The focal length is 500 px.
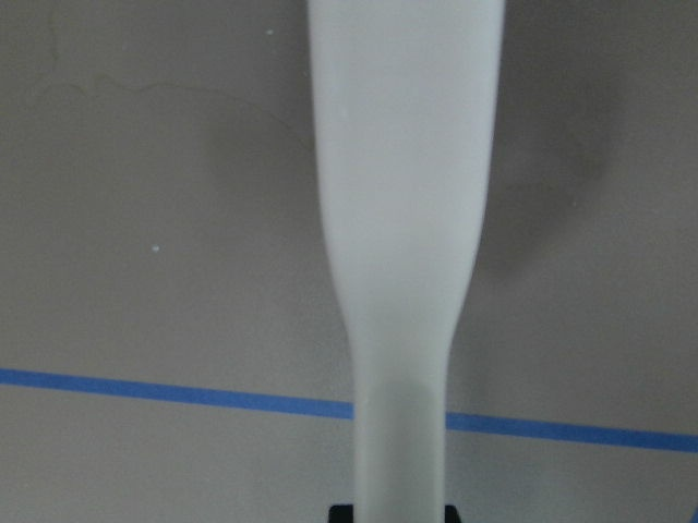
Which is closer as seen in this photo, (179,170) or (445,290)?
(445,290)

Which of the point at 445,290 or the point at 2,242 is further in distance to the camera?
the point at 2,242

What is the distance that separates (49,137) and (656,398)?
27.4 centimetres

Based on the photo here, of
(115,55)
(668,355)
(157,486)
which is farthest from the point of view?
(157,486)

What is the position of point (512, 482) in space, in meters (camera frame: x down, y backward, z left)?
(0.110, -0.248, -0.080)

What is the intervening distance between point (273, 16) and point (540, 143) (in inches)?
4.00

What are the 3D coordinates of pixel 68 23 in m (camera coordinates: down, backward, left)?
(-0.084, -0.177, 0.100)

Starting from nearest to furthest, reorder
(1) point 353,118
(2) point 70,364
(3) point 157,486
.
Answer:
(1) point 353,118 → (2) point 70,364 → (3) point 157,486

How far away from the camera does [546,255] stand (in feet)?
0.642

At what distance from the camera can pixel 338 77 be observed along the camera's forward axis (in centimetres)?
12.6

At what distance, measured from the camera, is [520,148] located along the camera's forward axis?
0.588 feet

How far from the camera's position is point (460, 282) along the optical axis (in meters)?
0.130

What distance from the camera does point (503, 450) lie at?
0.240 meters

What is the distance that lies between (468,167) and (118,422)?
0.229 metres

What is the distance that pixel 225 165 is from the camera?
0.638ft

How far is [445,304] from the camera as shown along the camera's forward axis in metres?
0.127

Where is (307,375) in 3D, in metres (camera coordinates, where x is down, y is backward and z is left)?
(0.054, -0.235, 0.020)

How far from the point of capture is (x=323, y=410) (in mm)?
243

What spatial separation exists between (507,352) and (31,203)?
0.212 metres

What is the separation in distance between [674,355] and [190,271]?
0.207 metres

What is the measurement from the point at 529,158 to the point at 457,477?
0.161 metres

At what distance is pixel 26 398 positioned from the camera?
0.262m

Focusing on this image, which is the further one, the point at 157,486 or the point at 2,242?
the point at 157,486
